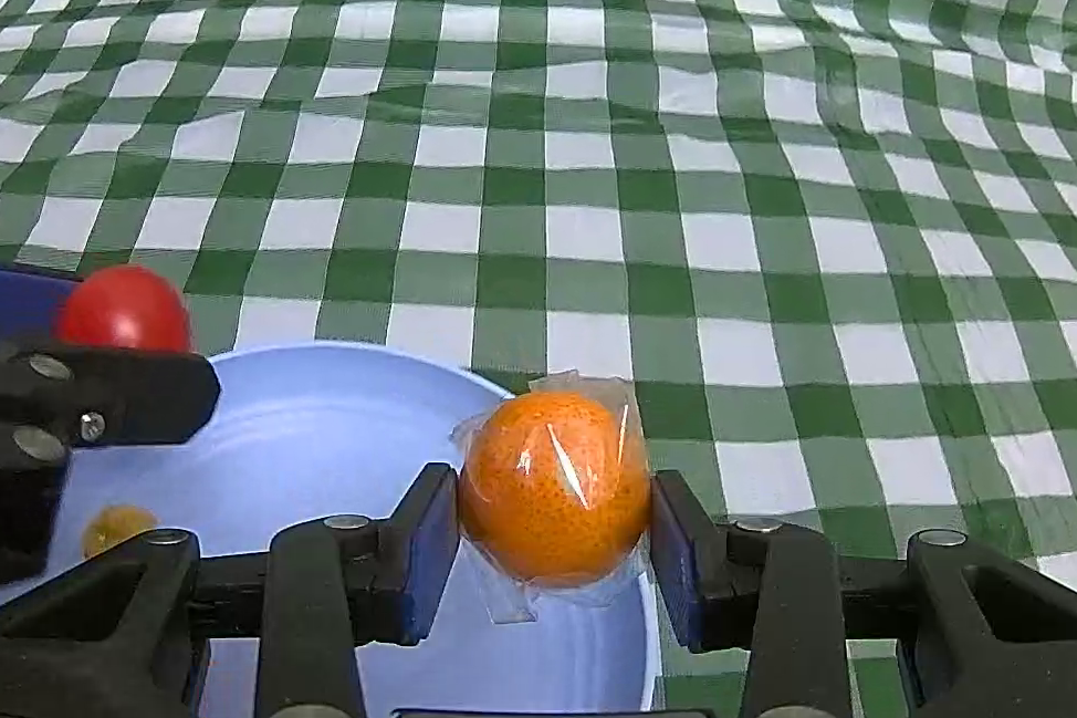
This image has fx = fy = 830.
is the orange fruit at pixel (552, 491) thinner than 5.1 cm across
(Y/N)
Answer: Y
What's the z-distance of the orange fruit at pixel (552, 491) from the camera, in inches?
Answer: 5.0 in
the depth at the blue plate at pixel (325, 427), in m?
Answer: 0.272 m
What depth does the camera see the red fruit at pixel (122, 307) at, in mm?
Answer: 149 mm
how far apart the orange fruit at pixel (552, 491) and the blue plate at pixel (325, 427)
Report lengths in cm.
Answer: 16.5 cm
